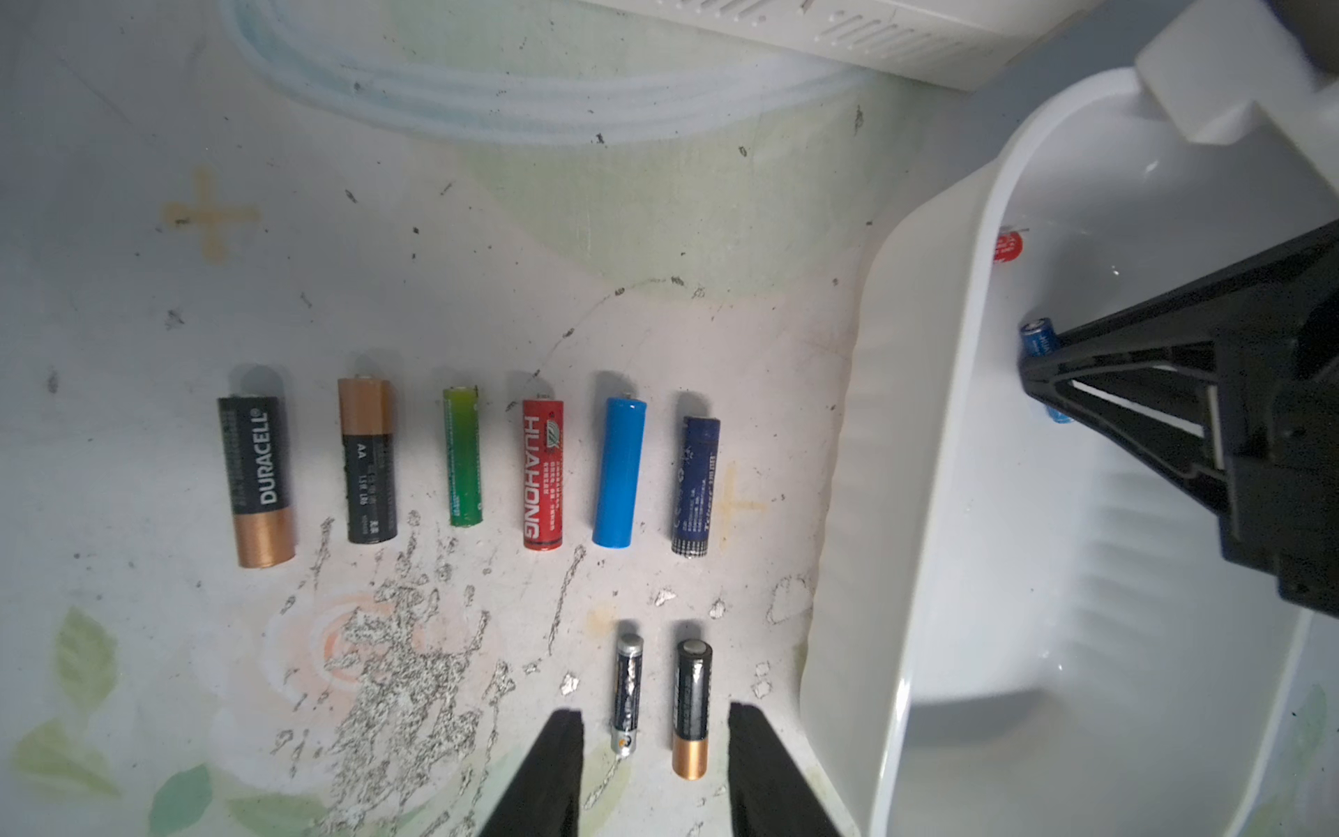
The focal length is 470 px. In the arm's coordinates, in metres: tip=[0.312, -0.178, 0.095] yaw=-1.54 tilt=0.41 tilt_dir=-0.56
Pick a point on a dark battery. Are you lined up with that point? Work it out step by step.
Dark battery: at (365, 393)
Going straight down, the gripper lands at: (605, 556)
Gap right in the picture ≈ -0.073 m
Gap up in the picture ≈ 0.058 m
Picture right, in the arm's axes = (cos(yaw), sin(yaw)) = (cos(-1.54), sin(-1.54)) = (0.031, -1.000)
Picture up, in the arm's axes = (-sin(yaw), cos(yaw)) = (1.000, 0.031)
Move = gap right × picture right + gap up × picture up = -0.073 × (0.031, -1.000) + 0.058 × (1.000, 0.031) = (0.056, 0.075) m
Target = tip + move = (0.312, -0.178) + (0.056, 0.075) = (0.368, -0.103) m
Distance to move = √(0.056² + 0.075²) = 0.094 m
Lined up (within 0.02 m)? 0.094 ≥ 0.02, so no
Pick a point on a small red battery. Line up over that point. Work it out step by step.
Small red battery: at (541, 413)
Going straight down, the gripper lands at: (605, 556)
Gap right in the picture ≈ -0.021 m
Gap up in the picture ≈ 0.052 m
Picture right, in the arm's axes = (cos(yaw), sin(yaw)) = (cos(-1.54), sin(-1.54)) = (0.031, -1.000)
Picture up, in the arm's axes = (-sin(yaw), cos(yaw)) = (1.000, 0.031)
Move = gap right × picture right + gap up × picture up = -0.021 × (0.031, -1.000) + 0.052 × (1.000, 0.031) = (0.051, 0.023) m
Target = tip + move = (0.312, -0.178) + (0.051, 0.023) = (0.363, -0.155) m
Distance to move = √(0.051² + 0.023²) = 0.056 m
Lined up before the move (within 0.02 m)? 0.056 ≥ 0.02, so no
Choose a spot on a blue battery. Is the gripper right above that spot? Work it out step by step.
Blue battery: at (625, 413)
Going straight down, the gripper lands at: (605, 556)
Gap right in the picture ≈ 0.006 m
Gap up in the picture ≈ 0.051 m
Picture right, in the arm's axes = (cos(yaw), sin(yaw)) = (cos(-1.54), sin(-1.54)) = (0.031, -1.000)
Picture up, in the arm's axes = (-sin(yaw), cos(yaw)) = (1.000, 0.031)
Move = gap right × picture right + gap up × picture up = 0.006 × (0.031, -1.000) + 0.051 × (1.000, 0.031) = (0.051, -0.004) m
Target = tip + move = (0.312, -0.178) + (0.051, -0.004) = (0.363, -0.182) m
Distance to move = √(0.051² + (-0.004)²) = 0.051 m
Lined up (within 0.02 m)? 0.051 ≥ 0.02, so no
